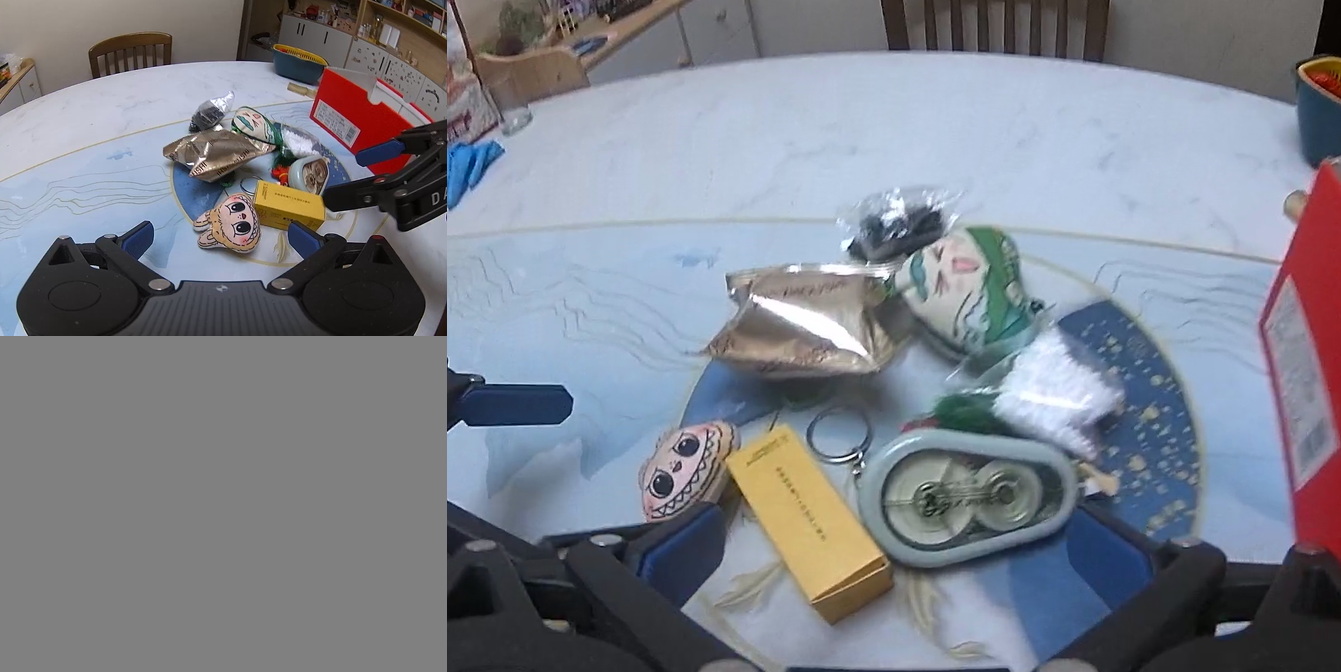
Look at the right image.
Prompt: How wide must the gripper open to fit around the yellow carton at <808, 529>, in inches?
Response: It measures about 1.2 inches.

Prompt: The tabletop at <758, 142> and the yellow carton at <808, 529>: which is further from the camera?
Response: Looks like the tabletop.

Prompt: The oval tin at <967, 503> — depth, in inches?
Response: 8.2 inches from the camera.

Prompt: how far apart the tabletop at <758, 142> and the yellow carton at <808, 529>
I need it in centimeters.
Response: 35.9 centimeters

